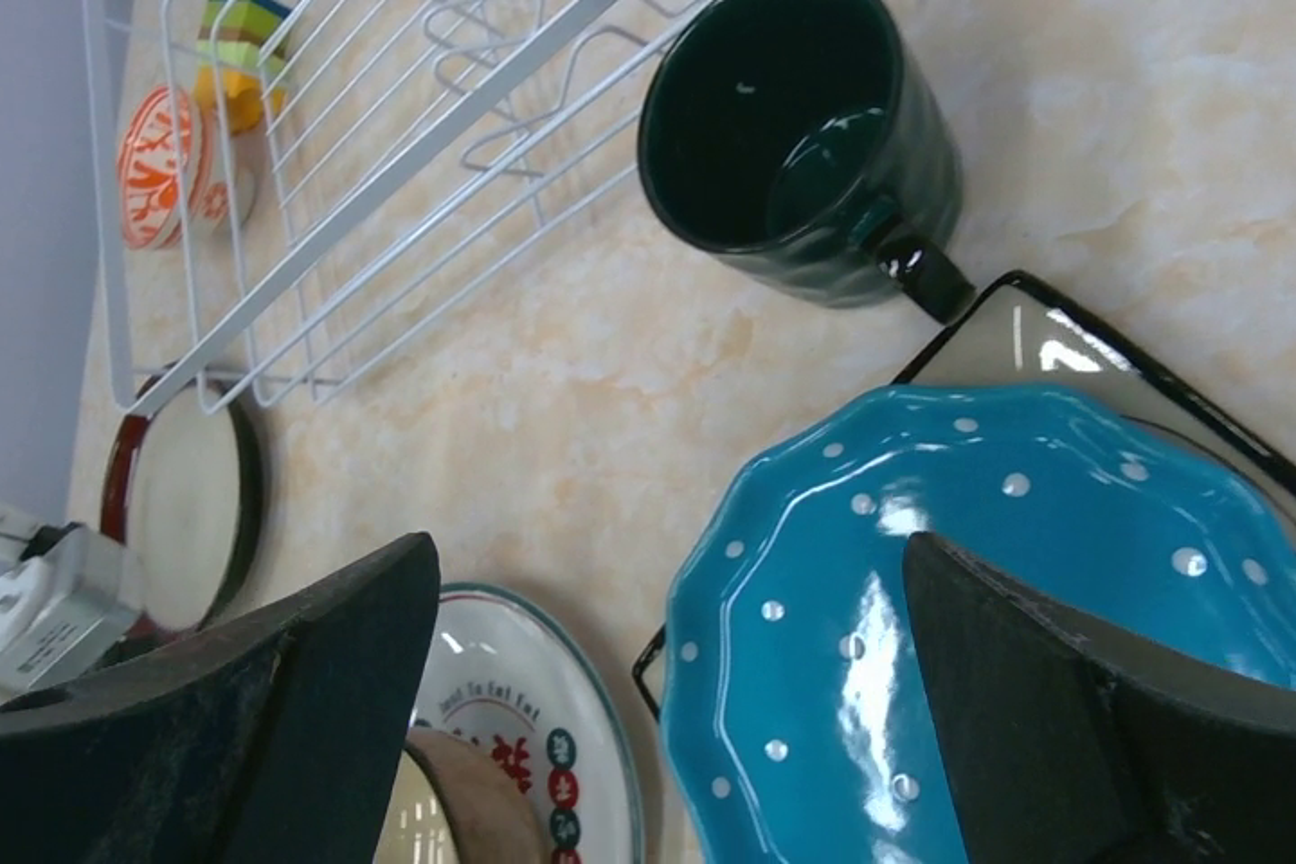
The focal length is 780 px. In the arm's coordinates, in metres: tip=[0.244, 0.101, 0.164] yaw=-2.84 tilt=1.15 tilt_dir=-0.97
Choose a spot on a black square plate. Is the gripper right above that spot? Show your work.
Black square plate: pixel (1080, 342)
Spot straight below the gripper: (886, 561)
Offset right in the image: about 0.062 m
Offset up in the image: about 0.065 m
Image right, in the arm's axes = (cos(yaw), sin(yaw)) = (cos(-2.84), sin(-2.84)) = (-0.955, -0.297)
Image up, in the arm's axes = (-sin(yaw), cos(yaw)) = (0.297, -0.955)
Move = offset right * image right + offset up * image up = 0.062 * (-0.955, -0.297) + 0.065 * (0.297, -0.955) = (-0.040, -0.080) m
Target = tip + move = (0.244, 0.101) + (-0.040, -0.080) = (0.204, 0.021) m
Length of the move = sqrt((-0.040)^2 + (-0.080)^2) = 0.089 m
Lined up (within 0.02 m)? 0.089 >= 0.02, so no
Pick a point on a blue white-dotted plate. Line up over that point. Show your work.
Blue white-dotted plate: pixel (810, 675)
Spot straight below the gripper: (886, 561)
Offset right in the image: about -0.029 m
Offset up in the image: about -0.038 m
Image right, in the arm's axes = (cos(yaw), sin(yaw)) = (cos(-2.84), sin(-2.84)) = (-0.955, -0.297)
Image up, in the arm's axes = (-sin(yaw), cos(yaw)) = (0.297, -0.955)
Move = offset right * image right + offset up * image up = -0.029 * (-0.955, -0.297) + (-0.038) * (0.297, -0.955) = (0.016, 0.045) m
Target = tip + move = (0.244, 0.101) + (0.016, 0.045) = (0.260, 0.146) m
Length of the move = sqrt(0.016^2 + 0.045^2) = 0.048 m
Already lined up (within 0.02 m)? 0.048 >= 0.02, so no
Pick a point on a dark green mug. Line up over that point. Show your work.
Dark green mug: pixel (792, 144)
Spot straight below the gripper: (886, 561)
Offset right in the image: about -0.032 m
Offset up in the image: about 0.162 m
Image right, in the arm's axes = (cos(yaw), sin(yaw)) = (cos(-2.84), sin(-2.84)) = (-0.955, -0.297)
Image up, in the arm's axes = (-sin(yaw), cos(yaw)) = (0.297, -0.955)
Move = offset right * image right + offset up * image up = -0.032 * (-0.955, -0.297) + 0.162 * (0.297, -0.955) = (0.079, -0.145) m
Target = tip + move = (0.244, 0.101) + (0.079, -0.145) = (0.323, -0.044) m
Length of the move = sqrt(0.079^2 + (-0.145)^2) = 0.165 m
Already lined up (within 0.02 m)? 0.165 >= 0.02, so no
